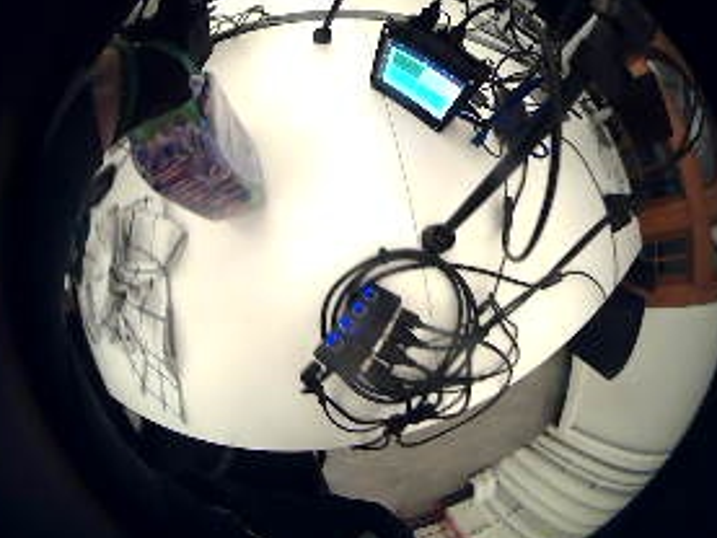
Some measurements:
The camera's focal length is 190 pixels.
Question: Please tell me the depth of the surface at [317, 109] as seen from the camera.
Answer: 204 mm

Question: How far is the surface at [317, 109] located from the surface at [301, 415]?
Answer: 400 mm

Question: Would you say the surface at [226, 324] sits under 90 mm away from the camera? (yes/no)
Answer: no

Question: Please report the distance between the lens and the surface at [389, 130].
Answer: 203 mm

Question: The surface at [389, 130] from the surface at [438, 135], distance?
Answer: 65 mm

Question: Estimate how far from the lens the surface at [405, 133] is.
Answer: 203 mm

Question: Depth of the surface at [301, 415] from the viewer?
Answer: 221 mm

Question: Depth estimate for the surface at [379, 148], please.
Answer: 204 mm

